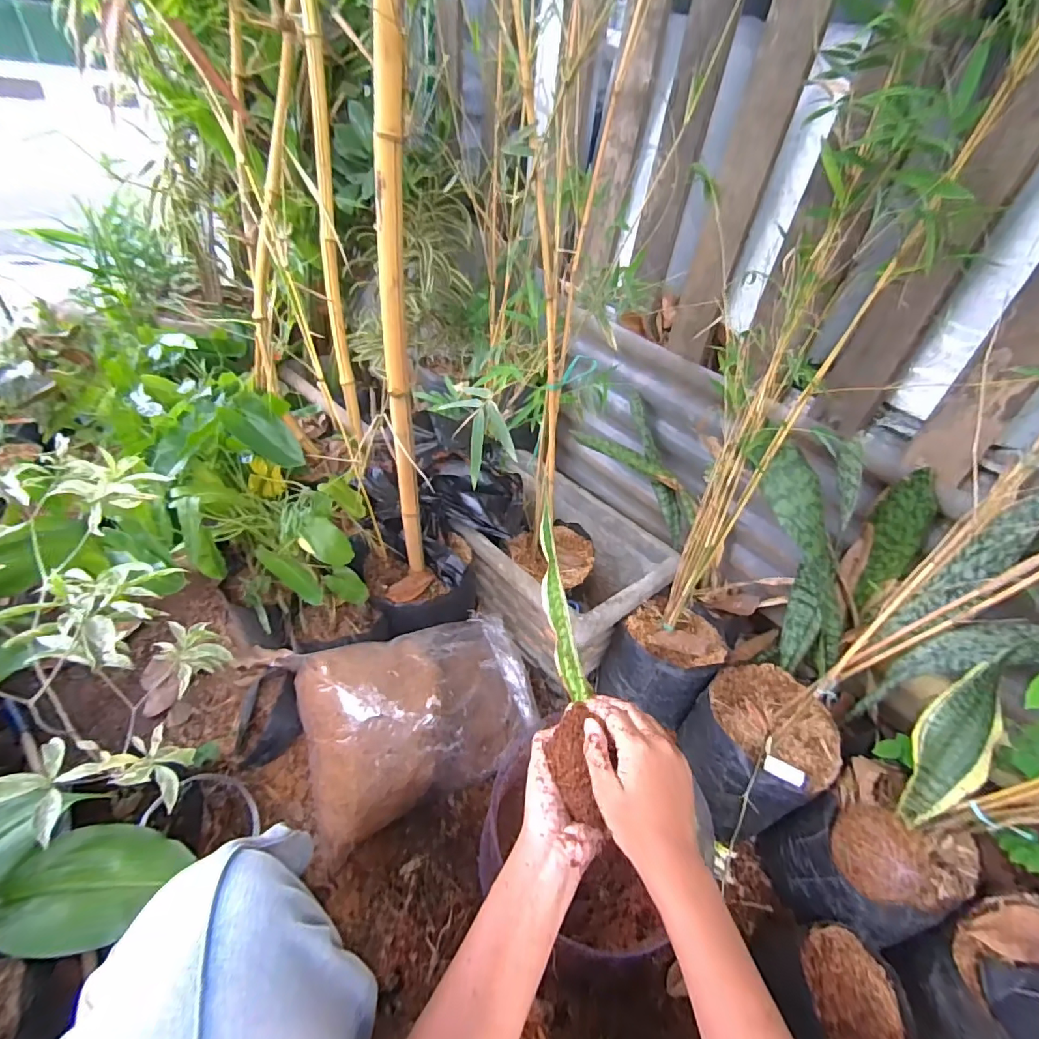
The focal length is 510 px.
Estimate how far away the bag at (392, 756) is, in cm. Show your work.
Endpoints: (307, 762), (528, 677)
Physical size ~ 35.9 cm
Size in pixels = sqrt((528 - 307)**2 + (762 - 677)**2) = 237 px
Distance = focal length * physical size / size in pixels = 510 * 35.9 / 237 = 77.3 cm
